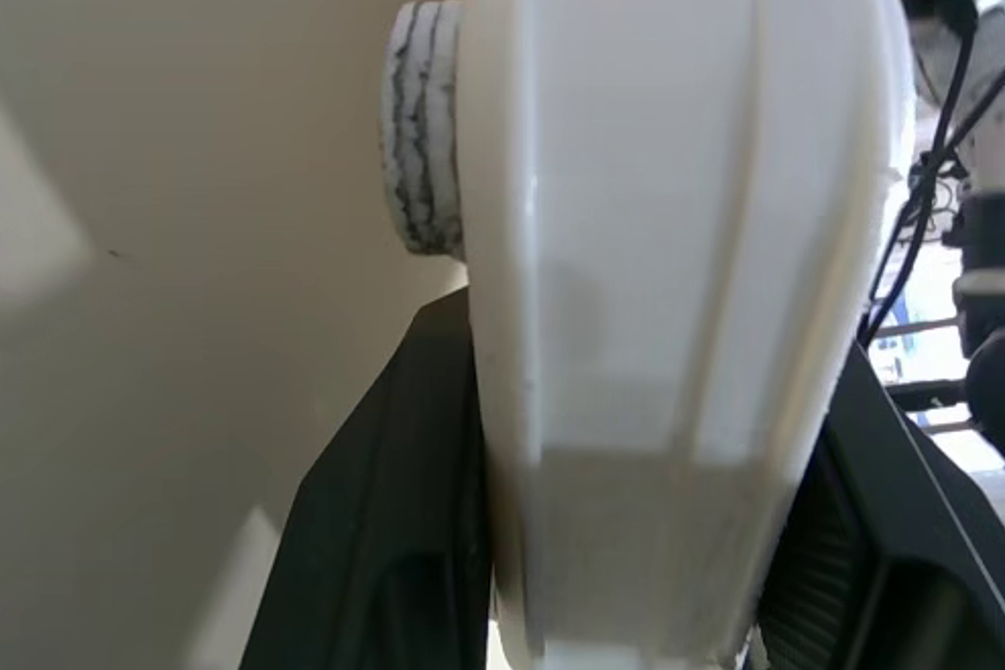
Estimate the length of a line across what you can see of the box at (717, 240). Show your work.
Real span: about 2.8 cm
Edges: (464, 240), (879, 240)
Span in pixels = 879 - 464 = 415 px
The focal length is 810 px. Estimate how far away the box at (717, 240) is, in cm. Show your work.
Depth = focal length * real span / span in pixels = 810 * 2.8 / 415 = 5.5 cm
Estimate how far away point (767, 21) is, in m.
0.052
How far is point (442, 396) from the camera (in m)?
0.067
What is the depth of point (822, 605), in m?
0.061
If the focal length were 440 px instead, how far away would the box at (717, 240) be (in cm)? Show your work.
Depth = focal length * real span / span in pixels = 440 * 2.8 / 415 = 3.0 cm
